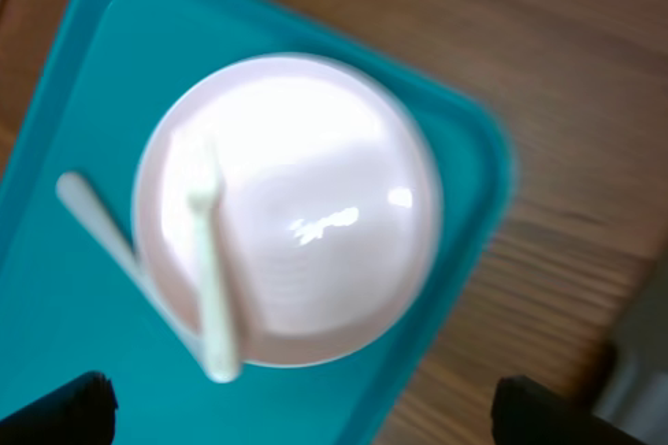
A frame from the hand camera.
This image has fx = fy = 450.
(1) Could you tell me how far to the left or right the white plastic utensil @ <222, 366> is from the fingers?
Solution: To be in line with the white plastic utensil @ <222, 366>, the fingertips should slide 5.0 centimetres to the left.
(2) how far forward must the claw go to be level with the white plastic utensil @ <222, 366>
Solution: Looking down the gripper's axis, the fingertips are behind the white plastic utensil @ <222, 366> by 13.9 centimetres.
